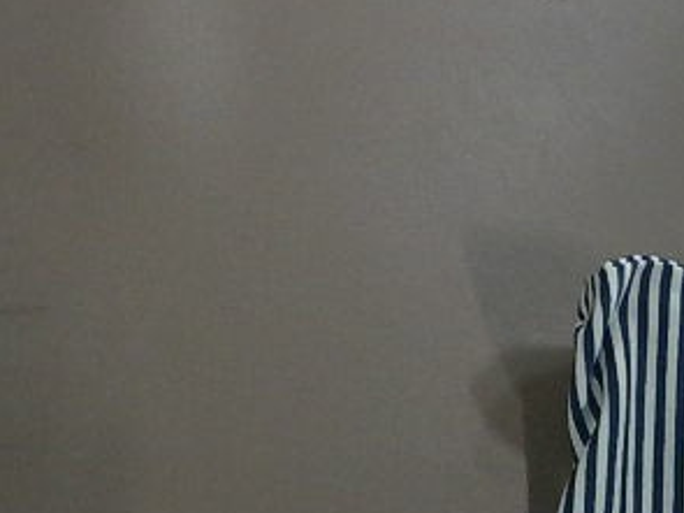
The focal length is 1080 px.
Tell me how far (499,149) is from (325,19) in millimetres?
76

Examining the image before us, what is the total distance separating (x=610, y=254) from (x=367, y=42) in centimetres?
11.3

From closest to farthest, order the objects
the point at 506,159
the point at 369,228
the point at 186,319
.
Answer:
the point at 186,319, the point at 369,228, the point at 506,159

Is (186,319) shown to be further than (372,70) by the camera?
No

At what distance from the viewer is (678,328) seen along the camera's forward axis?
33.1 cm

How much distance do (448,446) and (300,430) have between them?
45mm

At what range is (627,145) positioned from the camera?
391 millimetres

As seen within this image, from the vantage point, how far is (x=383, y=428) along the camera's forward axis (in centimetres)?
31.9

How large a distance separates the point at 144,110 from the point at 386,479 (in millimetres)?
137

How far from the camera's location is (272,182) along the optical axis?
1.136 ft

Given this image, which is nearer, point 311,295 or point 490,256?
point 311,295

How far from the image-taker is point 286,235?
1.112 ft

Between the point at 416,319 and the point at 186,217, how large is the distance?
77mm

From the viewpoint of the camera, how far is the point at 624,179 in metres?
0.383

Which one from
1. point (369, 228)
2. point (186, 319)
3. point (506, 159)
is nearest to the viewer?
point (186, 319)

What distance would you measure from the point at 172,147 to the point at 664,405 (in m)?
0.173

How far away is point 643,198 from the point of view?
382 millimetres

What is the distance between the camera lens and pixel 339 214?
1.138 ft

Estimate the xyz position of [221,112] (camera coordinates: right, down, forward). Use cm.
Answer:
(-3.9, -4.6, 35.3)

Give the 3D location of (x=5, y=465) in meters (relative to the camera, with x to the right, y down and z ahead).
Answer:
(-0.086, 0.054, 0.288)

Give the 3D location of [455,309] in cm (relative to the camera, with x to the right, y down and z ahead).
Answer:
(3.6, 1.7, 34.3)

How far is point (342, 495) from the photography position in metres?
0.306

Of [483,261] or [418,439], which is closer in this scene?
[418,439]
